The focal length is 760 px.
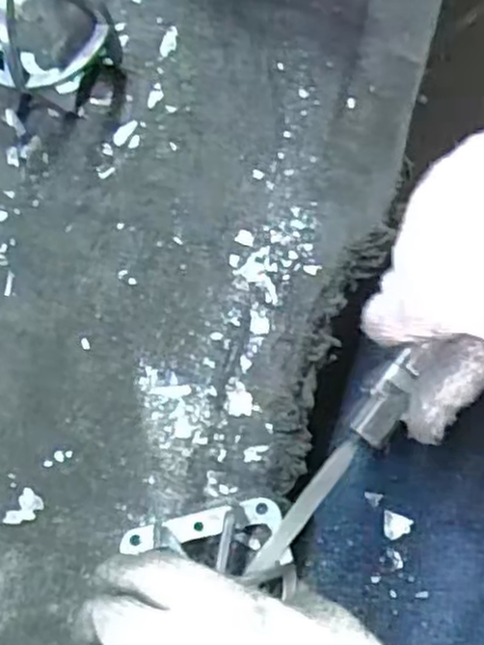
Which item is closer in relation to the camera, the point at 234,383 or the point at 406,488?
the point at 234,383

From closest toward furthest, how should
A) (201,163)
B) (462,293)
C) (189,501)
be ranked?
(462,293) < (189,501) < (201,163)

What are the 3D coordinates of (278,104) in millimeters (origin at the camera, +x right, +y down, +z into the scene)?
(20, -122, 437)

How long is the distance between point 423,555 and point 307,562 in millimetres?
67

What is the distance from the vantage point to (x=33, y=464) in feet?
1.27

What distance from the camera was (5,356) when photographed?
0.40 meters

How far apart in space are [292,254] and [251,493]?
0.13 metres

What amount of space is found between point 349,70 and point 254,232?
0.11 meters

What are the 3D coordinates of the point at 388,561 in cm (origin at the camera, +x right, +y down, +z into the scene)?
(8.6, 14.0, 43.5)

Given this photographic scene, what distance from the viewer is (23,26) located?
380 mm

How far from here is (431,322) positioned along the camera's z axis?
0.35 m

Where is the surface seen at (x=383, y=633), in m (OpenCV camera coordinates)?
(0.080, 0.176, 0.416)

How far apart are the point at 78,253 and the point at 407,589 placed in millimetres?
266

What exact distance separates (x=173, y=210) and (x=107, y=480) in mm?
150

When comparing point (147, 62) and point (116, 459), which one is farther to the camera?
point (147, 62)

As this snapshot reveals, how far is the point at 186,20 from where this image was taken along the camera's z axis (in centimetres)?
45.1

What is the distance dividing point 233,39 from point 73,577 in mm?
311

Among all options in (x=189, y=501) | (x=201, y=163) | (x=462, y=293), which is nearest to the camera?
(x=462, y=293)

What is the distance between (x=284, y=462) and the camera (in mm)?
386

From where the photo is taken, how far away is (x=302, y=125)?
1.426 ft

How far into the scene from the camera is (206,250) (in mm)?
416

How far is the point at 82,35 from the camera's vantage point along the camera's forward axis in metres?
0.39

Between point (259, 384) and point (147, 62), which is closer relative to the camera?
point (259, 384)
